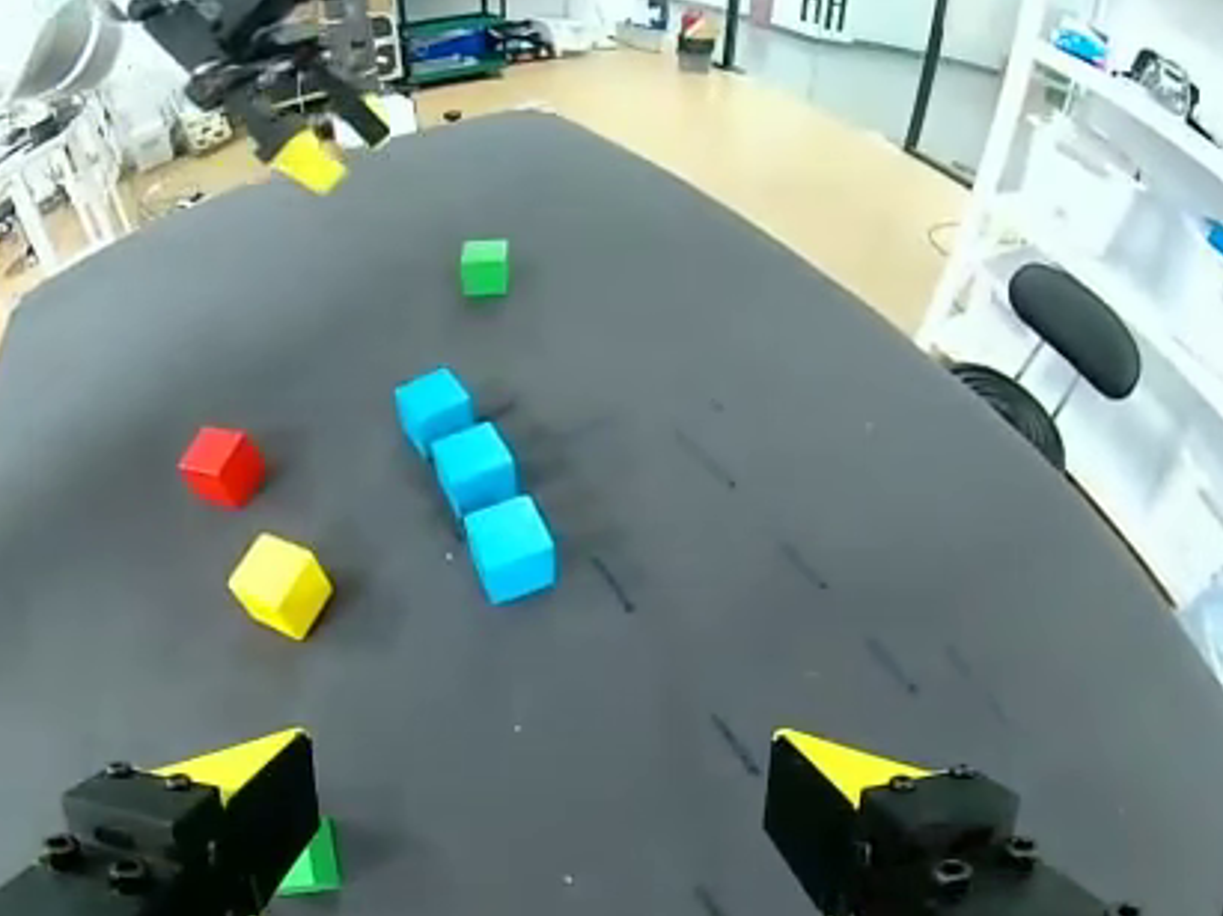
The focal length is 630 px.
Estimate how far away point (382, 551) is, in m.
0.288
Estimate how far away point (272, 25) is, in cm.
25.0
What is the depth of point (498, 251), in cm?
39.6
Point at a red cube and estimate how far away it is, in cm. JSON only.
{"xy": [224, 465], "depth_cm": 28.5}
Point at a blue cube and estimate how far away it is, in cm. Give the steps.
Pixel: (516, 557)
Opposite edges: (497, 507), (528, 593)
Apparent size = sqrt((528 - 497)^2 + (593 - 507)^2) = 91 px
Physical size: about 3.9 cm
Depth = focal length * physical size / apparent size = 630 * 3.9 / 91 = 27.0 cm
